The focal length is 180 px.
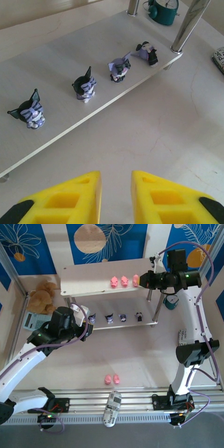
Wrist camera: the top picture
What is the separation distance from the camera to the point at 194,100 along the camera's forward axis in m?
0.468

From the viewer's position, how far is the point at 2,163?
28.0 centimetres

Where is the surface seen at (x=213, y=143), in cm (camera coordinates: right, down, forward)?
(23.3, 7.2, 41.7)

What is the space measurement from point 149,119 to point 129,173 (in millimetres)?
134

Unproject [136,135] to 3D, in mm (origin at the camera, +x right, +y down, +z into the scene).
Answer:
(54, 52, 402)

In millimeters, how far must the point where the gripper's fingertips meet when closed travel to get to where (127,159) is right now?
289

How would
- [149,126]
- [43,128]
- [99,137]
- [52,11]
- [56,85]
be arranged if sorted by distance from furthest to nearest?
[52,11] → [149,126] → [99,137] → [56,85] → [43,128]

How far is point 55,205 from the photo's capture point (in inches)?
2.71

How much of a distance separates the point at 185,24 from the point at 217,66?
0.705 feet

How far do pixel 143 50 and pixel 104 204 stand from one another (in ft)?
1.045

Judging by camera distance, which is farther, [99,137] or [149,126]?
[149,126]

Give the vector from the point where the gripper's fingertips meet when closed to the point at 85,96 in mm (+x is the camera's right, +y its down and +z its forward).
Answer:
(-51, -62, 244)

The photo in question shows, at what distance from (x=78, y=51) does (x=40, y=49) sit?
81 mm

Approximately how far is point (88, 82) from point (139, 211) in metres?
0.262

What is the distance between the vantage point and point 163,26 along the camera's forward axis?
0.592m

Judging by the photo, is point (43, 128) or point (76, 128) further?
point (76, 128)

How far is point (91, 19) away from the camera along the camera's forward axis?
56.1 cm

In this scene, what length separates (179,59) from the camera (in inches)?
20.94

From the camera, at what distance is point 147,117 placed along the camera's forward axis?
0.427m

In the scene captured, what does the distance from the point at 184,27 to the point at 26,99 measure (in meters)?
0.361

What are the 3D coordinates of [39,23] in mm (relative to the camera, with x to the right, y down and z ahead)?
(-207, -255, 524)

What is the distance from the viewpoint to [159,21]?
587 mm

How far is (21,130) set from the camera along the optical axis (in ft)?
1.011

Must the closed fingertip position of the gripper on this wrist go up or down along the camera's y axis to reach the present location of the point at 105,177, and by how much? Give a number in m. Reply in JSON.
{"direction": "down", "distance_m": 0.091}

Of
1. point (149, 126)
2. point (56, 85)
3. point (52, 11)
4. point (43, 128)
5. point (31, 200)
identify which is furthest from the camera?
point (52, 11)

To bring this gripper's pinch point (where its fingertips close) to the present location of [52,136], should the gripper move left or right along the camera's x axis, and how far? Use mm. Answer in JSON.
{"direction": "left", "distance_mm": 103}
